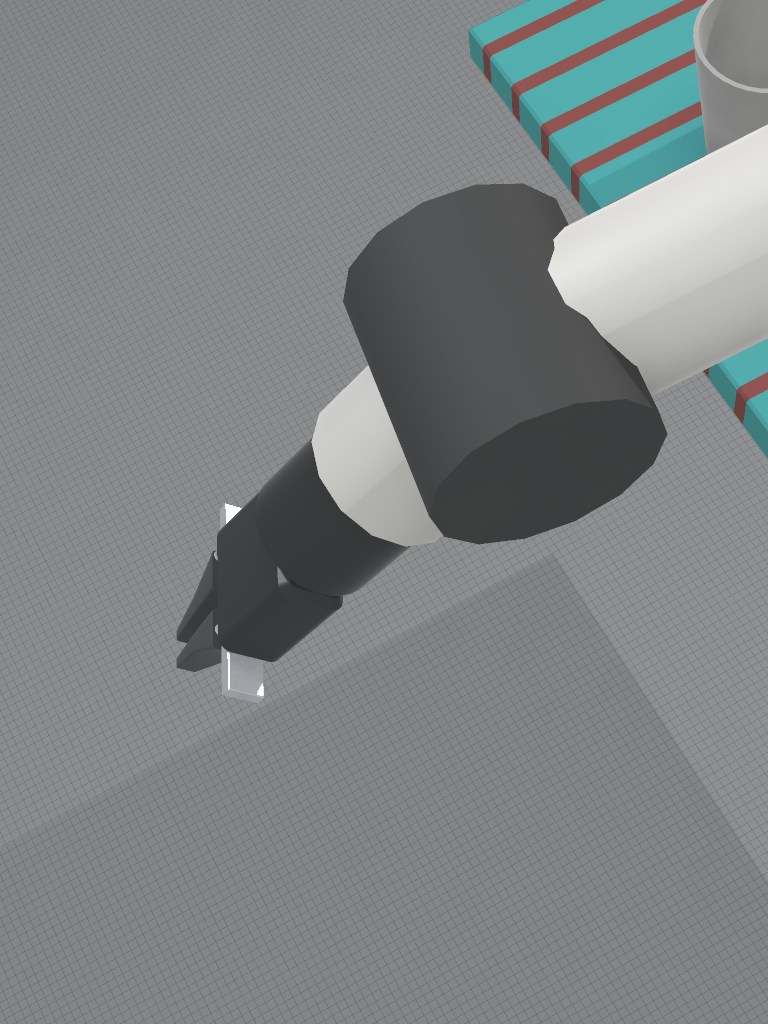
The camera is separated from point column 517, row 463 by 59 cm.
The camera is separated from point column 643, row 179 by 114 cm.
The camera is separated from point column 222, row 362 by 210 cm.
The camera is separated from point column 742, row 15 by 109 cm.
The camera is separated from point column 711, row 27 by 108 cm.
The camera is separated from point column 673, row 392 by 203 cm.
